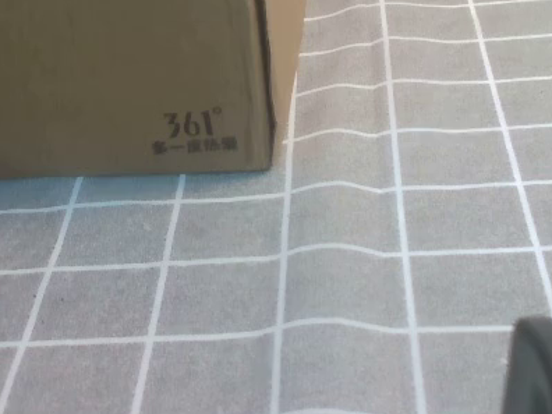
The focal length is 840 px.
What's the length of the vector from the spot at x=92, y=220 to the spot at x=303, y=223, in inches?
About 3.6 inches apart.
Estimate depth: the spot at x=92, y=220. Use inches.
Close to 14.1 inches.
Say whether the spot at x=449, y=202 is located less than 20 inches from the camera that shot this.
yes
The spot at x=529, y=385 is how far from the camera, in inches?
The camera is 4.0 inches from the spot at x=529, y=385.
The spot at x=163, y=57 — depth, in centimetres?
Estimated at 33.4 centimetres.
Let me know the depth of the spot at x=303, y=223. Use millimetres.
Somewhere near 341 millimetres.
